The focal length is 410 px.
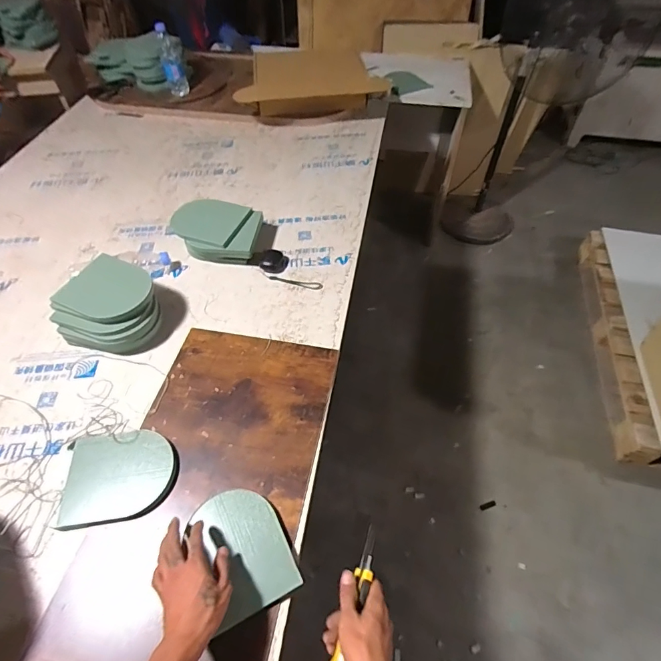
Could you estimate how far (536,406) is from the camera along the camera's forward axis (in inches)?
67.52

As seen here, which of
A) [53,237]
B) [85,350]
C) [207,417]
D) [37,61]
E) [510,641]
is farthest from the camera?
[37,61]

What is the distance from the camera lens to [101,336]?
2.618 ft

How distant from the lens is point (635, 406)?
5.166ft

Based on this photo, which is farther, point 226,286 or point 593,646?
point 593,646

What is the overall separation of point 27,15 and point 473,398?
84.04 inches

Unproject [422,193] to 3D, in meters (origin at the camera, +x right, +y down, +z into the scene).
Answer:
(0.550, -0.811, 2.449)

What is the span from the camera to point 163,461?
27.46 inches

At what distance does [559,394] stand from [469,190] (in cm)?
119.1

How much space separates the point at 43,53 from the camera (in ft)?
4.856

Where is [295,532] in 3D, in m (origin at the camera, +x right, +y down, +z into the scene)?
(-0.054, 0.313, 0.638)

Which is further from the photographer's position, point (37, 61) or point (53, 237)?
point (37, 61)

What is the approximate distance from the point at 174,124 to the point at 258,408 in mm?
1119

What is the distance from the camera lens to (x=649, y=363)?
157.3cm

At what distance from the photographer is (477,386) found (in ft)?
5.595

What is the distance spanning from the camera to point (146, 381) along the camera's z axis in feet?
2.623

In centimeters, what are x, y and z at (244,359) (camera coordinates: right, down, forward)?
(-17.5, 5.9, 83.2)

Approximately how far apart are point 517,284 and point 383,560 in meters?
1.410

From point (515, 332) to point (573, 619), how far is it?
1090 millimetres

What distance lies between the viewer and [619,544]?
144.8cm

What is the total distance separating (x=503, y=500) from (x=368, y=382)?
640 mm

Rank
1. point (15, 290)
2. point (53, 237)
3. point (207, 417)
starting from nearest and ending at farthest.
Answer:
point (207, 417) < point (15, 290) < point (53, 237)

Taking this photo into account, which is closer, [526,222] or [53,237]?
[53,237]
